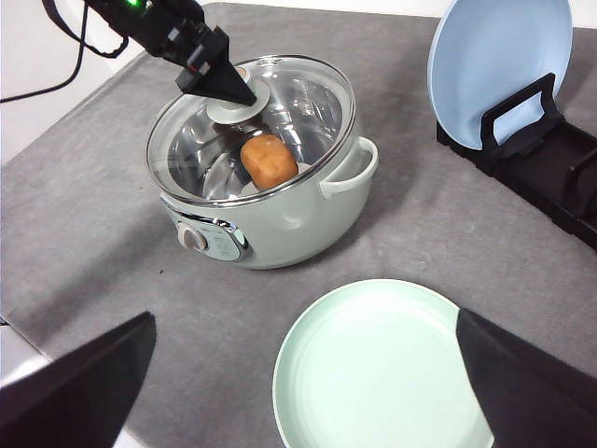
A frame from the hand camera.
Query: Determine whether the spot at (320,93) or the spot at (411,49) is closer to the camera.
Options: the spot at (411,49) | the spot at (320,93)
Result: the spot at (320,93)
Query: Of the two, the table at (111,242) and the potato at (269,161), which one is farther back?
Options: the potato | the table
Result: the table
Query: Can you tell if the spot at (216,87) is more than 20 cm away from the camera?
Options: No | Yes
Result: Yes
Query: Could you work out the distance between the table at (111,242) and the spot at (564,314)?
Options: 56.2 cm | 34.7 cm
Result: 56.2 cm
